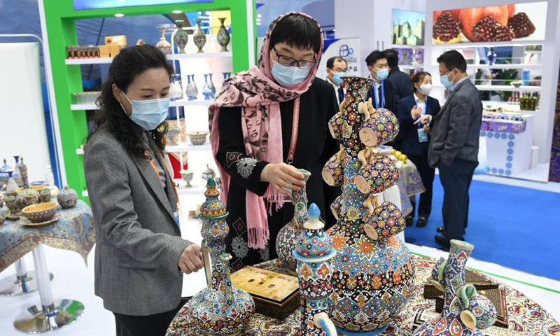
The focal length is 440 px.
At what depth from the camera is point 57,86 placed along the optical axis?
4980mm

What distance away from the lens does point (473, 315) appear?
0.96m

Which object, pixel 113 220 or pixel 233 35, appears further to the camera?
pixel 233 35

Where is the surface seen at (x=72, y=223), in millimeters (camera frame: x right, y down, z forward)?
(-1432, 384, 3068)

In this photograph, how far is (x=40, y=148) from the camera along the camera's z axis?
548cm

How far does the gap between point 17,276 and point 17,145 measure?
2158mm

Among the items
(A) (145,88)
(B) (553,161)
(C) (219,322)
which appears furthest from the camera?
(B) (553,161)

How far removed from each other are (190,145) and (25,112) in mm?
2119

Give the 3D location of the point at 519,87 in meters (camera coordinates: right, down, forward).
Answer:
(4.09, -1.37, 7.59)

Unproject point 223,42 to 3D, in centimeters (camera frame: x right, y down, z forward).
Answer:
(-60, -133, 470)

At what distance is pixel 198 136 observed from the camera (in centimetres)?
493

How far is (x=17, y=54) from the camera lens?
17.0 ft

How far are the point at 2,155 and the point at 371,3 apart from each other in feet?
20.1

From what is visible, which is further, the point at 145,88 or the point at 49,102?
the point at 49,102

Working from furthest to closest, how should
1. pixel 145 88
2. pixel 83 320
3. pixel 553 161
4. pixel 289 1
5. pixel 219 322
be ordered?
pixel 289 1, pixel 553 161, pixel 83 320, pixel 145 88, pixel 219 322

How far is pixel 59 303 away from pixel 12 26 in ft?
18.7

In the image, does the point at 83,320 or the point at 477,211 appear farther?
the point at 477,211

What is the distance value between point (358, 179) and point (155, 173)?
75 cm

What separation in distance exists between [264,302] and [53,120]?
15.4 feet

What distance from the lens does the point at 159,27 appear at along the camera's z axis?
4824 millimetres

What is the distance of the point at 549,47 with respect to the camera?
705 centimetres

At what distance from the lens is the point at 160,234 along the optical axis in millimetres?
1379

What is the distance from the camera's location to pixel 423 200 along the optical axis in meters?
5.02
